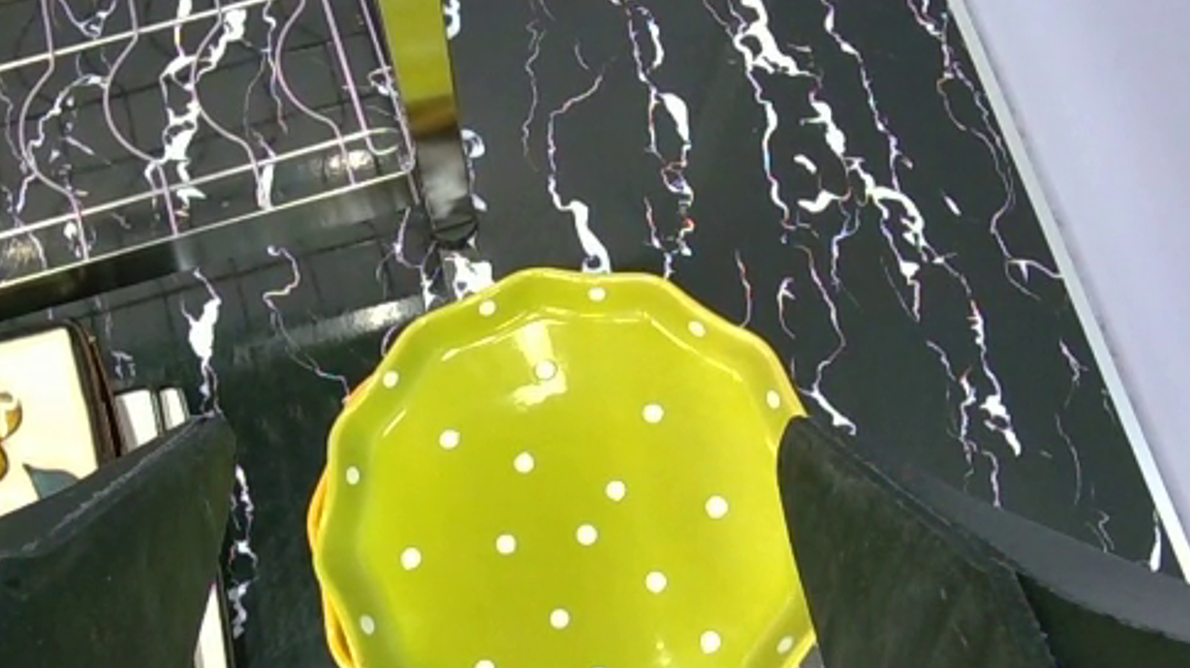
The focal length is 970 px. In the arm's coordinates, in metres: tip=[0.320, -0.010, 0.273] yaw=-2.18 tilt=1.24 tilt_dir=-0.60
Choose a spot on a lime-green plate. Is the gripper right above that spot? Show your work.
Lime-green plate: pixel (556, 566)
Where the gripper would land: (529, 590)
Error right in the image: about 0.011 m
Error up in the image: about 0.009 m
Image right, in the arm's axes = (cos(yaw), sin(yaw)) = (cos(-2.18), sin(-2.18)) = (-0.572, -0.820)
Image up, in the arm's axes = (-sin(yaw), cos(yaw)) = (0.820, -0.572)
Move = error right * image right + error up * image up = 0.011 * (-0.572, -0.820) + 0.009 * (0.820, -0.572) = (0.001, -0.014) m
New position = tip + move = (0.320, -0.010) + (0.001, -0.014) = (0.321, -0.024) m
Length of the move = sqrt(0.001^2 + (-0.014)^2) = 0.014 m
Lined up (within 0.02 m)? 0.014 < 0.02, so yes
